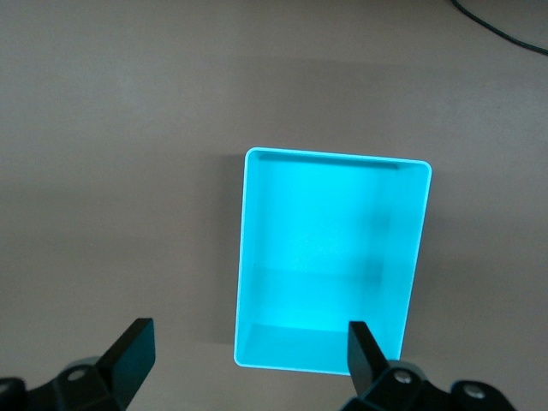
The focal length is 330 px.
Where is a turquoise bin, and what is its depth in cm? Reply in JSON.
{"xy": [331, 222], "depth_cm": 53.8}
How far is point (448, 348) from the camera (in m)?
0.57
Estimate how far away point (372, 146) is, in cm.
51.5
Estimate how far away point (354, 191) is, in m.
0.53
